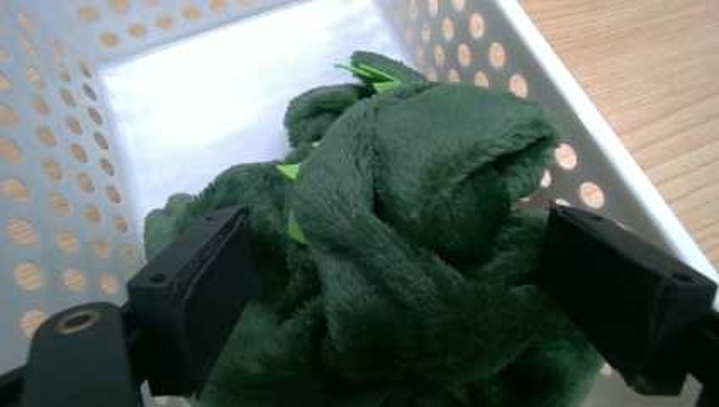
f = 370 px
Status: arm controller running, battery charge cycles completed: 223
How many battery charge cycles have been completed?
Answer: 223 cycles
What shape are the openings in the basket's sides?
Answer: They are round or oval.
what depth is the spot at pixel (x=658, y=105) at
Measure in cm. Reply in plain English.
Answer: The camera depth at the spot at pixel (x=658, y=105) is 19.1 cm.
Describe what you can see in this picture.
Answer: A fluffy dark green item with bright green pointed bits lies in a white plastic basket with holes in its sides. The basket sits on a surface with a light wood grain. Two black gripper fingers reach in from the lower left and right.
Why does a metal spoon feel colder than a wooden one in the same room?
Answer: Metal conducts heat away from your hand faster than wood does.
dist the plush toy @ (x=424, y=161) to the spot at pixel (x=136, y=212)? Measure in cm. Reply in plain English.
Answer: The segment joining the plush toy @ (x=424, y=161) and the spot at pixel (x=136, y=212) has a length of 14.8 cm.
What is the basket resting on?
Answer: The basket is on a light surface with a wood grain.
